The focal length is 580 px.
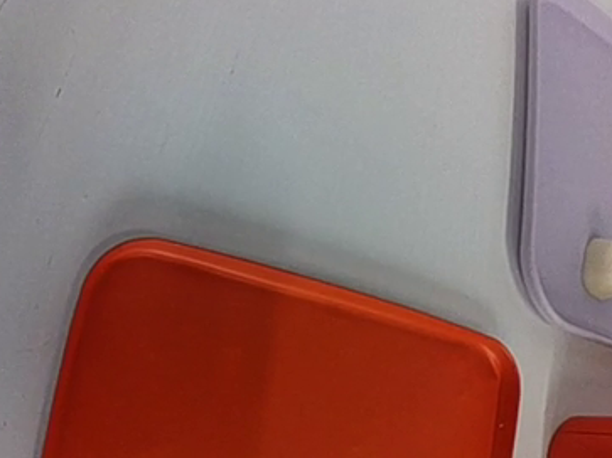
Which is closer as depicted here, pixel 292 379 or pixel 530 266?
pixel 292 379

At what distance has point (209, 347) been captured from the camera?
0.632ft

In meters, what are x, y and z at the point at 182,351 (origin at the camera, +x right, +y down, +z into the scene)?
(-0.042, 0.041, 0.189)

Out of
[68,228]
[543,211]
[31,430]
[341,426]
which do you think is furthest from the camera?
[543,211]

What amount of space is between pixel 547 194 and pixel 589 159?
2.01 inches

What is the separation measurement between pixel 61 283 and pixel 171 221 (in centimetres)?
4.5

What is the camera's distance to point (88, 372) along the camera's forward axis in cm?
17.4

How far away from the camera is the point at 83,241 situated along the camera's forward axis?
0.185 m

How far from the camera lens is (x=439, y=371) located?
229 mm

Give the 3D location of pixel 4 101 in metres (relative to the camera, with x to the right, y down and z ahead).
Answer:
(-0.107, -0.047, 0.183)

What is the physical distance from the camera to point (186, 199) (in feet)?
0.668

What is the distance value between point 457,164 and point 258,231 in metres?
0.105

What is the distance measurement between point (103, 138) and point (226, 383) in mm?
97

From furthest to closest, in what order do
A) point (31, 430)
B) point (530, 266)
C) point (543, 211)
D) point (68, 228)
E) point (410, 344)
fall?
point (543, 211) → point (530, 266) → point (410, 344) → point (68, 228) → point (31, 430)

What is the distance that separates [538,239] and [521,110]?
72 mm

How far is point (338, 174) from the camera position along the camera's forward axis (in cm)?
23.2

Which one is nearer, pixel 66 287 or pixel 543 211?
pixel 66 287

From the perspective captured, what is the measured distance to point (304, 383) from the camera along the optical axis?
0.668 ft

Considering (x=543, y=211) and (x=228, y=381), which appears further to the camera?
(x=543, y=211)

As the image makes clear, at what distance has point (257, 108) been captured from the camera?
224 millimetres

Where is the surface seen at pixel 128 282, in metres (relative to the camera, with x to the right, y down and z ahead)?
(-0.060, 0.017, 0.186)

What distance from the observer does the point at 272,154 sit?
0.222 meters

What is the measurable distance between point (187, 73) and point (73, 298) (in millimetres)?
96
